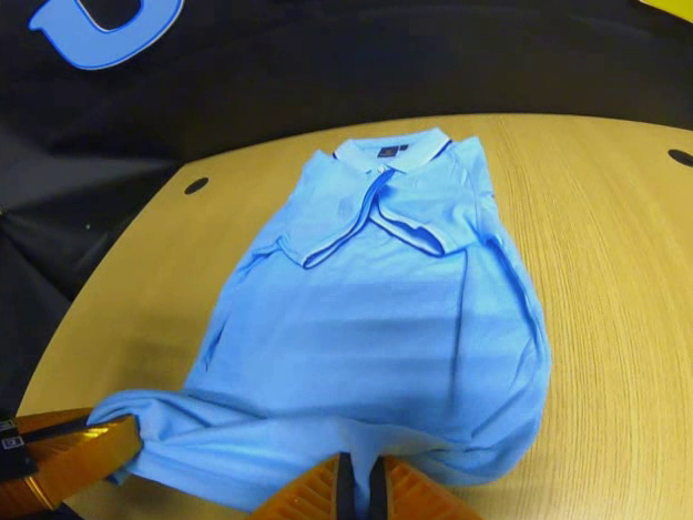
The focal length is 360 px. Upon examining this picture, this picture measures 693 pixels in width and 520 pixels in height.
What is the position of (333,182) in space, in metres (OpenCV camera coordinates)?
(-0.019, -0.124, 0.489)

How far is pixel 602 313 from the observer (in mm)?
237

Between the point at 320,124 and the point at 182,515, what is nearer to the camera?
the point at 182,515

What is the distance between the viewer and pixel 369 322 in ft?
0.977

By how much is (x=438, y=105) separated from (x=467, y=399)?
541 millimetres

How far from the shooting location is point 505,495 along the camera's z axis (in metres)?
0.164

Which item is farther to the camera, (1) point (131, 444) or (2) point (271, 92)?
(2) point (271, 92)

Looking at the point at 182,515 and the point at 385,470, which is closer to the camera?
the point at 385,470

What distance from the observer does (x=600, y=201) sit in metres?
0.332

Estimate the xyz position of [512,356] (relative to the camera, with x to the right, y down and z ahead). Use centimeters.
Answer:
(12.5, 7.9, 23.6)

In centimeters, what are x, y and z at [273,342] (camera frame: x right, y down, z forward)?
(-6.7, 8.3, 30.8)

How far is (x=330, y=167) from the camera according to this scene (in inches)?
20.39

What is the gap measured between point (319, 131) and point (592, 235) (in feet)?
1.753

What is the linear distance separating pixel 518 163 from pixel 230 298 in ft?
1.336

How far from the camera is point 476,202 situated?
1.178ft

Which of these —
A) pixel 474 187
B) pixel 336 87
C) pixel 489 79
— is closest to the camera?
pixel 474 187

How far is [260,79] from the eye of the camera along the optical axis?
530mm

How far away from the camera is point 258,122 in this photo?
0.639m

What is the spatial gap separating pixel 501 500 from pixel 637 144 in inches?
22.87

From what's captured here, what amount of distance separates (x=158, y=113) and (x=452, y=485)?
2.640ft

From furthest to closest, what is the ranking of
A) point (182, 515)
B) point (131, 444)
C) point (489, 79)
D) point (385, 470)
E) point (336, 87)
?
point (336, 87) > point (489, 79) > point (182, 515) > point (131, 444) > point (385, 470)

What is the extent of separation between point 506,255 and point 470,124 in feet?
1.203

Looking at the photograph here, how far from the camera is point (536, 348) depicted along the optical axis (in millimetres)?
234
